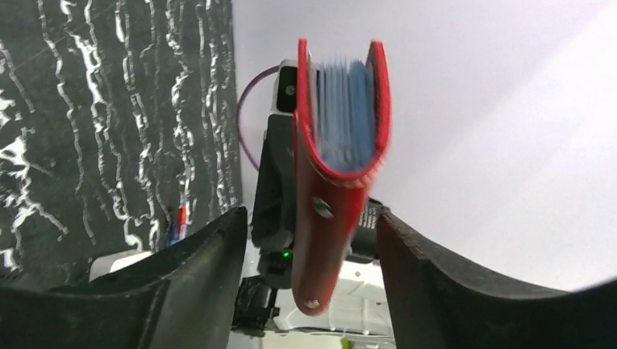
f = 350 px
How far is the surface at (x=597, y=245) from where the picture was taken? Roughly 28.0 inches.
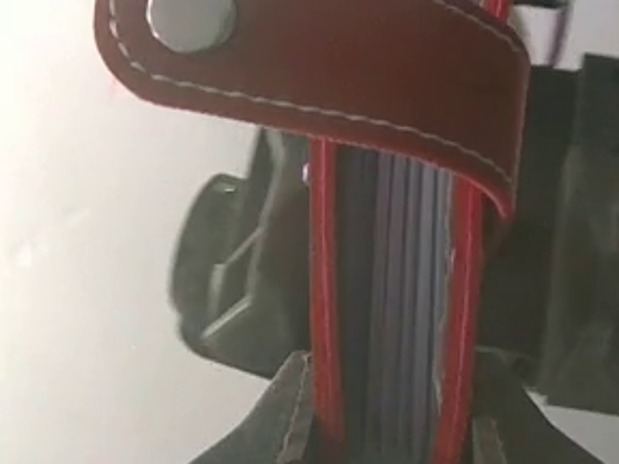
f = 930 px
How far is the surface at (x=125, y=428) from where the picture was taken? Roughly 34.5 inches.
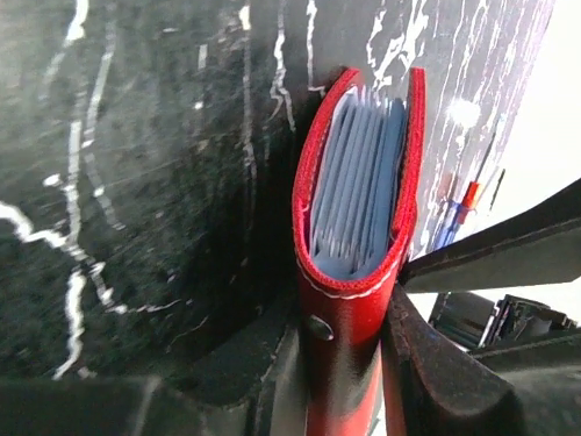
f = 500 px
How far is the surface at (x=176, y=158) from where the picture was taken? Roughly 3.6 inches.
